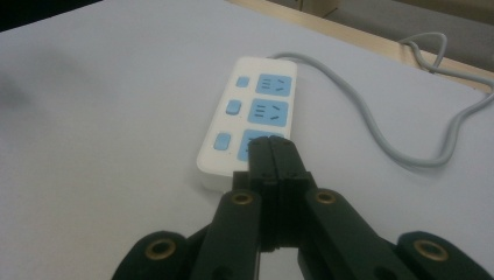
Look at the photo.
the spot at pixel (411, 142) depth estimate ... 25 cm
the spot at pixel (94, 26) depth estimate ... 42 cm
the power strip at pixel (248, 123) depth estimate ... 23 cm
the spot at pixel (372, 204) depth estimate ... 21 cm
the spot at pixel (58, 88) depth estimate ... 31 cm
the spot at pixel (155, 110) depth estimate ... 28 cm
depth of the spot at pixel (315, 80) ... 32 cm
